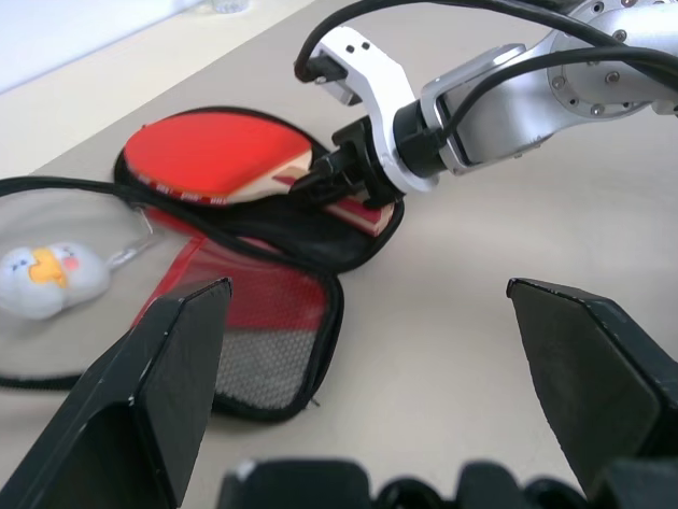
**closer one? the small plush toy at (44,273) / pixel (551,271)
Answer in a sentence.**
In the comparison between the small plush toy at (44,273) and pixel (551,271), the closer to the camera is the small plush toy at (44,273).

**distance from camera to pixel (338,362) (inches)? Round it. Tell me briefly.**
The distance between the lens and pixel (338,362) is 10 inches.

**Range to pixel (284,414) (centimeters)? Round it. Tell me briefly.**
The distance between the lens and pixel (284,414) is 23 centimeters.

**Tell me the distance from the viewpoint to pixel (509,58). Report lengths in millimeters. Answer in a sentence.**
From where the picture was taken, pixel (509,58) is about 214 millimeters away.

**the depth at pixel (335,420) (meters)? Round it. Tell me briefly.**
Looking through the camera, pixel (335,420) is about 0.24 meters away.

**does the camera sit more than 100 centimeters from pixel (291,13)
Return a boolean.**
false

